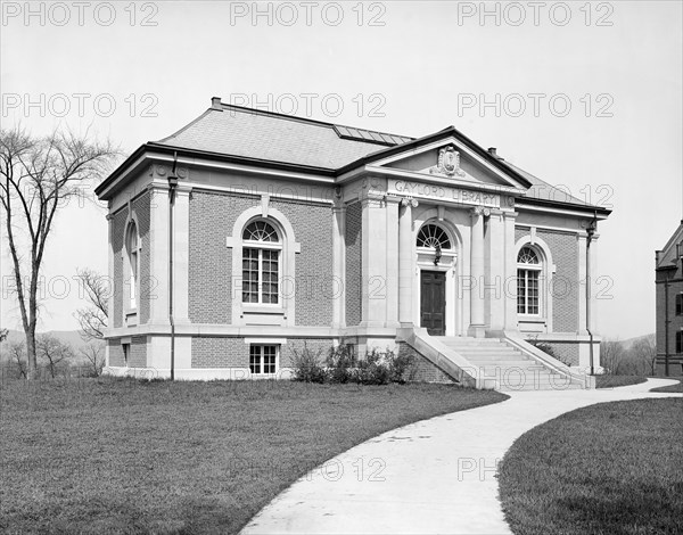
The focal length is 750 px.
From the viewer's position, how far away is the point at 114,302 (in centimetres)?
2972

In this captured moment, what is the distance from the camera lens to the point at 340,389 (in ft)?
68.1

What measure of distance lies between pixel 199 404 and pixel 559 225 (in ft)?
68.8

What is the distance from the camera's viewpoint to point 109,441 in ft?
37.5

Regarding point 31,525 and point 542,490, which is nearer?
point 31,525

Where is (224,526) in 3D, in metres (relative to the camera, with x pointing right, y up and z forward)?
(-1.05, -2.34, 6.76)

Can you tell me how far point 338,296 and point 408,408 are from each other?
11.4 metres

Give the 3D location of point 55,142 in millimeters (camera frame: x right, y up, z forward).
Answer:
(-12759, 5555, 33375)

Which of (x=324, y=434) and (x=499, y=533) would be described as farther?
(x=324, y=434)

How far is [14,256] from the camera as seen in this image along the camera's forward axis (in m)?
33.2

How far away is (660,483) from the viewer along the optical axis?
8625 millimetres

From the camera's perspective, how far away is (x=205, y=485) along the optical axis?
8.25 metres

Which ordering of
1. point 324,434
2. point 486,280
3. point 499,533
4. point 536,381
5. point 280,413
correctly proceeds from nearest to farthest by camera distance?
point 499,533 < point 324,434 < point 280,413 < point 536,381 < point 486,280

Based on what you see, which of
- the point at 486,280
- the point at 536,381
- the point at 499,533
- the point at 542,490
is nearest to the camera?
the point at 499,533

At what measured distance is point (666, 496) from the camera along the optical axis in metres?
7.98

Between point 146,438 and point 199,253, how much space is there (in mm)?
13533

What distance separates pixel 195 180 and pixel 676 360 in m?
48.1

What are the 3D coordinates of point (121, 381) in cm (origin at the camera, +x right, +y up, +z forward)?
(-696, -362, 2367)

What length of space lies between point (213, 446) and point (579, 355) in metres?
25.2

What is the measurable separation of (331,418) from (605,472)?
6024 mm

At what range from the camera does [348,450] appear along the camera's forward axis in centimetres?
1066

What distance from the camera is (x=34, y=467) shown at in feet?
30.9

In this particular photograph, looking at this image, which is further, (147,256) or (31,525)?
(147,256)
